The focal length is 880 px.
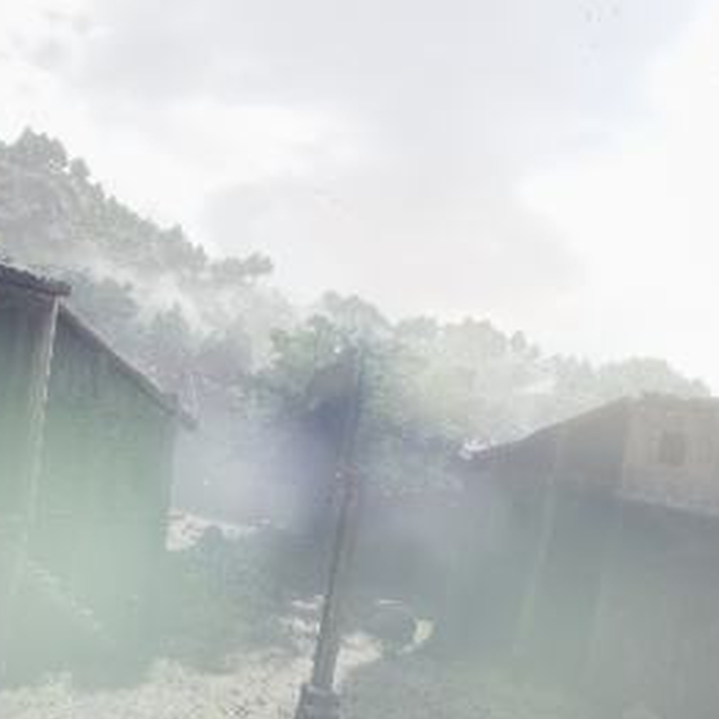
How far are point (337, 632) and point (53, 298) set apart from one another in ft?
36.0

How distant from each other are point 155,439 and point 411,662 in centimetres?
1063

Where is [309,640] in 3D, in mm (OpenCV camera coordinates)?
(-1526, 8691, 26328)

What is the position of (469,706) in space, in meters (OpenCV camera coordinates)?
(3.11, 9.93, 24.31)

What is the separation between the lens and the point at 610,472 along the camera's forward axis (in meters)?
30.2

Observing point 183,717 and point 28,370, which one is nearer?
point 183,717

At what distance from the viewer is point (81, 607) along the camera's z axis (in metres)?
21.8

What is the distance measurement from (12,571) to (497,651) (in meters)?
17.8

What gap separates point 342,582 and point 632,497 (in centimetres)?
1356

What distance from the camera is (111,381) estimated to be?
24.2 m

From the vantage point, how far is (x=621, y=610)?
26.8 metres

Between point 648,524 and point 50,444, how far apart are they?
17767 mm

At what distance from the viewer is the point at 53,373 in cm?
2301

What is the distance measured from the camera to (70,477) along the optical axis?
917 inches

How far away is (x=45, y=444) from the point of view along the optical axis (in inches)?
901

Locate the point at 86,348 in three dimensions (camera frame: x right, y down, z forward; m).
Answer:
(-7.31, -0.17, 23.65)

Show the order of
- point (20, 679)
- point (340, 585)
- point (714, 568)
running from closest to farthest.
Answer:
point (340, 585) < point (20, 679) < point (714, 568)

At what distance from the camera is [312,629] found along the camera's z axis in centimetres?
2828

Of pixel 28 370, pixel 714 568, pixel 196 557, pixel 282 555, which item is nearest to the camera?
pixel 28 370

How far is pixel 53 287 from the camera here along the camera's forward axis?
19.6 m

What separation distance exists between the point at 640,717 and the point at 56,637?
51.4 ft

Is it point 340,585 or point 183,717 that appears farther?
point 183,717
